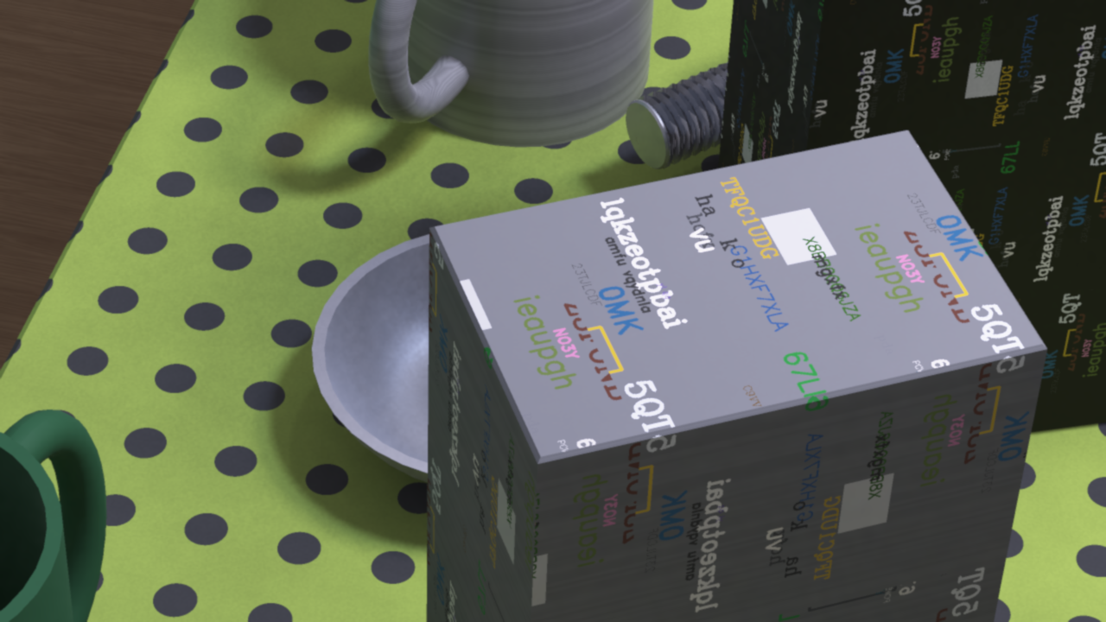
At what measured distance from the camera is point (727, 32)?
0.898 meters

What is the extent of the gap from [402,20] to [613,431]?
0.849 feet

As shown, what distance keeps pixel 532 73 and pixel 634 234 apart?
0.815ft

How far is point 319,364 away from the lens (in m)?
0.763

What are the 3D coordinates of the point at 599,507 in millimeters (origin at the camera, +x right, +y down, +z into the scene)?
(8, 35, 570)

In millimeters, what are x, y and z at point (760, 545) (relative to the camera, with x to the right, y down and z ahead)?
(39, 44, 593)

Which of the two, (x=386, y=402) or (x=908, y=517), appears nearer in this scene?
(x=908, y=517)

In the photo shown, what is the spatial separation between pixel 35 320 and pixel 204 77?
0.104 m

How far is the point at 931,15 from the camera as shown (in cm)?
68.5

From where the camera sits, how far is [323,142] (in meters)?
0.859

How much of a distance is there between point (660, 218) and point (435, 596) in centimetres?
10.9

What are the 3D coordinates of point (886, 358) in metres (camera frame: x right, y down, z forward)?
(0.061, 0.009, 0.578)

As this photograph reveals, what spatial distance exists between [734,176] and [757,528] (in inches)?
2.76

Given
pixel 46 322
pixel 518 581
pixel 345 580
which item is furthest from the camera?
pixel 46 322

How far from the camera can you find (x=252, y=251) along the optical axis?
32.54 inches

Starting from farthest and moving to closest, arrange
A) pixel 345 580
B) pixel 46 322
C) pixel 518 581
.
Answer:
pixel 46 322
pixel 345 580
pixel 518 581

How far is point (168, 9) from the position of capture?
2169mm

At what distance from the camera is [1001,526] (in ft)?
2.015

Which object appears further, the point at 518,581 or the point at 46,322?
the point at 46,322

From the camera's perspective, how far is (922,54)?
692 millimetres

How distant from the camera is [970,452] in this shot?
595 millimetres

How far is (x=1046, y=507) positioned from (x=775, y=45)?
0.451ft
